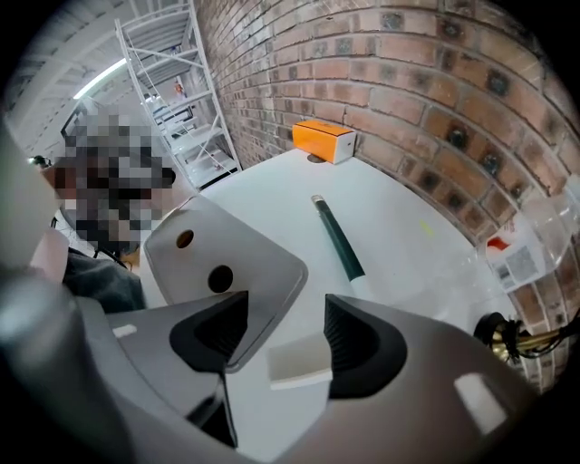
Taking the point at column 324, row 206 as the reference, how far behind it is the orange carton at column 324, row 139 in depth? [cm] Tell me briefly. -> Close to 6.5 cm.
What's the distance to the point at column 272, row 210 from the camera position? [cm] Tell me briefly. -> 25.5 cm or so.
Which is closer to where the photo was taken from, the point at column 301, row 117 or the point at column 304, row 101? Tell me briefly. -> Going with the point at column 304, row 101.
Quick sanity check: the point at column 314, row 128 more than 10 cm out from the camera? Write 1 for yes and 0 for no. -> 1
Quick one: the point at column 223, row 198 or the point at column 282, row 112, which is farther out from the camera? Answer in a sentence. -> The point at column 282, row 112, it's more distant.
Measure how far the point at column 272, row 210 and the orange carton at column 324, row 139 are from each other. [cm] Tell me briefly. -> Best guess: 22.2 cm.
